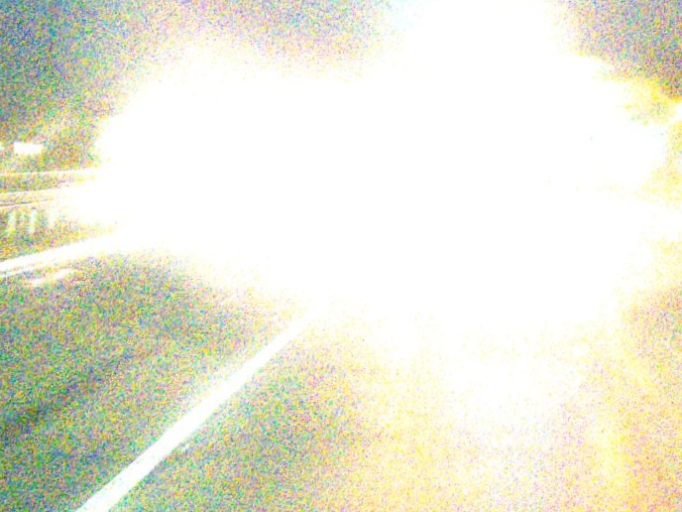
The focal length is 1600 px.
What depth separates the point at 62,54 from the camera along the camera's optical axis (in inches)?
1452

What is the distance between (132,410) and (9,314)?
539cm

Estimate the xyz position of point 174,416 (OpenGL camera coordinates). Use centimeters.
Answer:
(-95, -89, -960)

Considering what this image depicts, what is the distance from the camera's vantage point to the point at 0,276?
20.0m

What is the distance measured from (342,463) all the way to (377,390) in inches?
93.8

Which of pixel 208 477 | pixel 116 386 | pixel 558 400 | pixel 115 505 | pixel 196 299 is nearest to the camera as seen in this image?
pixel 115 505

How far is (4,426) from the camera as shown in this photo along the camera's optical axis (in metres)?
9.45

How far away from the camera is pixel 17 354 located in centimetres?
1260

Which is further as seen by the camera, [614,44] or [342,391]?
[614,44]

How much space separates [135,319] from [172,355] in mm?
2923

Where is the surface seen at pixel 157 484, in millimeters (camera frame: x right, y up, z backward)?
(-868, -1038, -7913)

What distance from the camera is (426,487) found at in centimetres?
763

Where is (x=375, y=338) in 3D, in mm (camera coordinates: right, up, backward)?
(283, -634, -12985)

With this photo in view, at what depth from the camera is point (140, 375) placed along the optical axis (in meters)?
11.2

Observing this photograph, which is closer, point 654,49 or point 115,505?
point 115,505

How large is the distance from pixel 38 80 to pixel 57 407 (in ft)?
90.0

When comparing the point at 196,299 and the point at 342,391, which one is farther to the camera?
the point at 196,299

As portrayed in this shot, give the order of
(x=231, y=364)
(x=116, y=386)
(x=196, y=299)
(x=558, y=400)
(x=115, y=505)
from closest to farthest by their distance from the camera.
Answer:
(x=115, y=505)
(x=558, y=400)
(x=116, y=386)
(x=231, y=364)
(x=196, y=299)

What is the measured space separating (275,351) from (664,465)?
206 inches

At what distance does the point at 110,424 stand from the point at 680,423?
328 centimetres

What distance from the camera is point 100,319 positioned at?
15.2 metres

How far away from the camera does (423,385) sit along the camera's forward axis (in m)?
10.8

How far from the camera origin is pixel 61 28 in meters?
36.9
